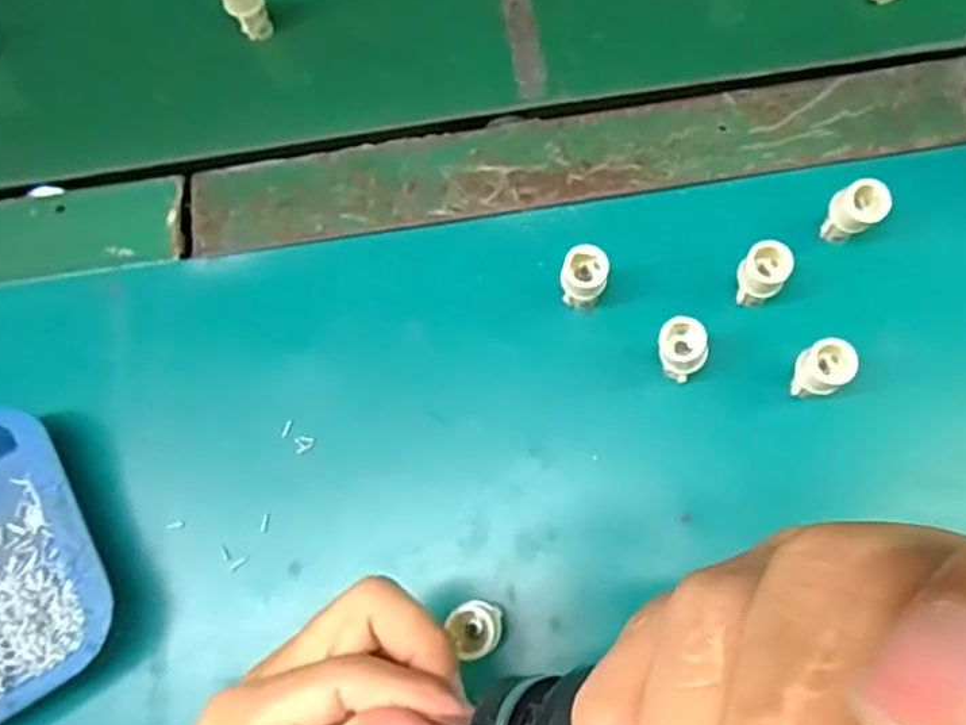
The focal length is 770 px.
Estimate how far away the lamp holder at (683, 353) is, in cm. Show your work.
Edge pixels: (681, 315), (681, 383)
Actual size ≈ 3.0 cm
Size in the image = 383 - 315 = 68 px
Depth = focal length × actual size / size in the image = 770 × 3.0 / 68 = 34.0 cm
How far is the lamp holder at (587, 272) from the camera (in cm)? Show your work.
Edge pixels: (584, 244), (584, 308)
Actual size ≈ 2.9 cm
Size in the image = 308 - 244 = 64 px
Depth = focal length × actual size / size in the image = 770 × 2.9 / 64 = 34.9 cm
